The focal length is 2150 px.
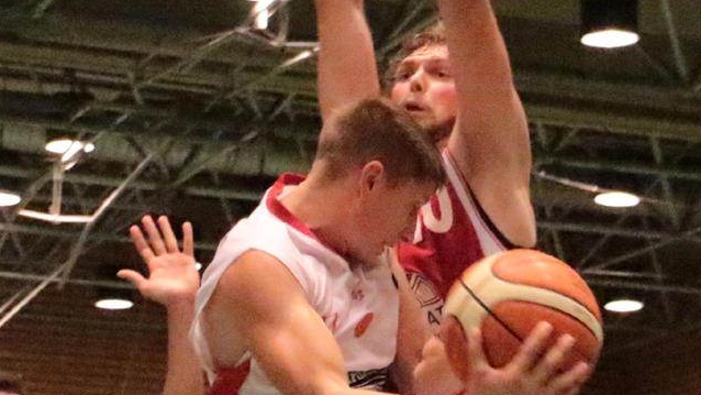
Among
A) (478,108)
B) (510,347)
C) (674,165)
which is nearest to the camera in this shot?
(510,347)

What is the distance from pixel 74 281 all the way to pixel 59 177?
3.42 m

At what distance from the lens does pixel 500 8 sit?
17197 mm

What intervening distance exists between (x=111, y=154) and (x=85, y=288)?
610cm

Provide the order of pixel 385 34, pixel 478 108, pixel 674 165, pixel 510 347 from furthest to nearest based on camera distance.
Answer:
pixel 674 165, pixel 385 34, pixel 478 108, pixel 510 347

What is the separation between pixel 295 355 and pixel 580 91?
493 inches

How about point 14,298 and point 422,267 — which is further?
point 14,298

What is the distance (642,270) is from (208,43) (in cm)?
1100

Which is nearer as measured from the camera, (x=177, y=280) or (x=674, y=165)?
(x=177, y=280)

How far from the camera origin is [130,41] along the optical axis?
52.3 ft

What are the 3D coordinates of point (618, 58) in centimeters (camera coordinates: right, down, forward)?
(214, -111, 1713)

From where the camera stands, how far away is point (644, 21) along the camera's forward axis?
17601mm

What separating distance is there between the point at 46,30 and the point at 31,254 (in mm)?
8915

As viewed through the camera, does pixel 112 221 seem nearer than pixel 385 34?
No

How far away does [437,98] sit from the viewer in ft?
18.2

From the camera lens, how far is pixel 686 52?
1770 centimetres

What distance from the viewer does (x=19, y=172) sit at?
2003 cm

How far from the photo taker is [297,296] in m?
4.61

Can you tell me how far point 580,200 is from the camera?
67.9ft

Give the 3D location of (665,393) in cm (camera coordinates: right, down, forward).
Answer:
(394, 246, 2679)

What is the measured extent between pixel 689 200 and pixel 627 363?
6549mm

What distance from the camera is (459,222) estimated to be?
5365 mm

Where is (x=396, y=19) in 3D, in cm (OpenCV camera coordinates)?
(35, -135, 1633)
